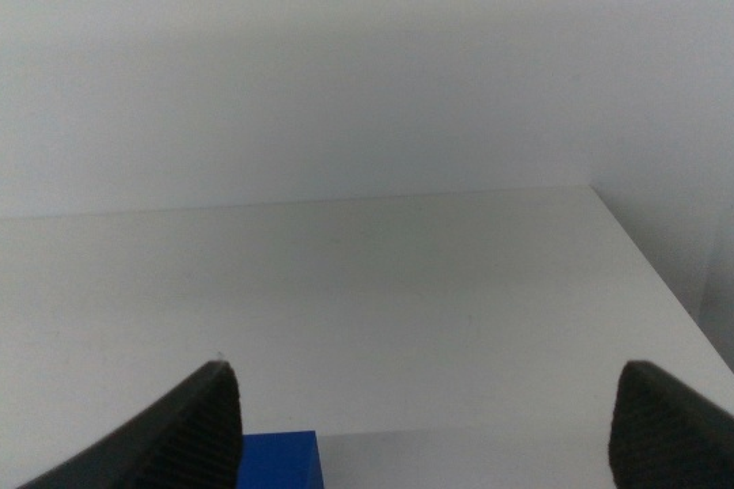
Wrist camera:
Projected onto the approach axis, the distance from the fingertips to the blue cube located at 279,462 comes to 4.8 in.
The gripper, to aim squarely at the blue cube located at 279,462, must move in the image down.
The TCP must translate sideways to align with the blue cube located at 279,462, by 2.2 in to the left.
